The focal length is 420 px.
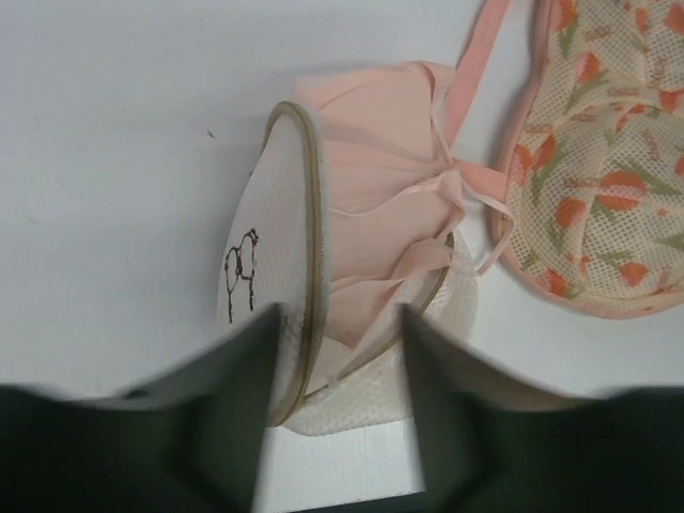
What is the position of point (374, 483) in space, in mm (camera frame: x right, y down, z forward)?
(22, 162, 307)

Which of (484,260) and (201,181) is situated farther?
(484,260)

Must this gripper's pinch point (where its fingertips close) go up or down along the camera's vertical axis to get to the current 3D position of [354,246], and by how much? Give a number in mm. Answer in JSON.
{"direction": "up", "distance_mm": 27}

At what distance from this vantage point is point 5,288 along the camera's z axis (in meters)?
0.276

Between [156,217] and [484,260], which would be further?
[484,260]

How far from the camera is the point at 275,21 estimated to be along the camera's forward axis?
0.300 metres

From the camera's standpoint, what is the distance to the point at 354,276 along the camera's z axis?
0.251m

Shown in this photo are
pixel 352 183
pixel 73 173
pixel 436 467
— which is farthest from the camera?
pixel 73 173

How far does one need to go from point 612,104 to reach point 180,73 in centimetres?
30.9

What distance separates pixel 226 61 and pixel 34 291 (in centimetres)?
20.4

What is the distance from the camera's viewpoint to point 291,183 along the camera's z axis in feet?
0.516

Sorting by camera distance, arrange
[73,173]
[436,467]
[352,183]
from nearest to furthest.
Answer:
[436,467], [352,183], [73,173]

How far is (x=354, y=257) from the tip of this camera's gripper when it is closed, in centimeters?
10.6

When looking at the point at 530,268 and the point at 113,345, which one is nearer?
the point at 113,345

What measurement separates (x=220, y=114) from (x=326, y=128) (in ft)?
0.336

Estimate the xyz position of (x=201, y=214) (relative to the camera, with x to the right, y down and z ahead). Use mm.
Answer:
(-100, -34, 292)

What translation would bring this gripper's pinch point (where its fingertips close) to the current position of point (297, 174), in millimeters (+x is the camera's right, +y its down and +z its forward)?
(-15, -50, 4)

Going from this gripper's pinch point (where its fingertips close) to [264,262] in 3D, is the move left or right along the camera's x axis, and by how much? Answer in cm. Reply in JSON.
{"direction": "left", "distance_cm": 3.1}

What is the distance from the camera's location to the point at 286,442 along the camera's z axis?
0.298m

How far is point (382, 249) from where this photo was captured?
0.254 meters

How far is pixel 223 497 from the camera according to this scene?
7.9cm

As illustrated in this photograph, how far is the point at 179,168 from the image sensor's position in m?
0.291

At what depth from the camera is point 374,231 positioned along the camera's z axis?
252 millimetres

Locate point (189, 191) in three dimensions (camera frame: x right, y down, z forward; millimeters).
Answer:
(-108, -50, 291)

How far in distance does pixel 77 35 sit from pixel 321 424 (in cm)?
30.1

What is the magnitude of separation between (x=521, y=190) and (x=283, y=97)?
0.184 meters
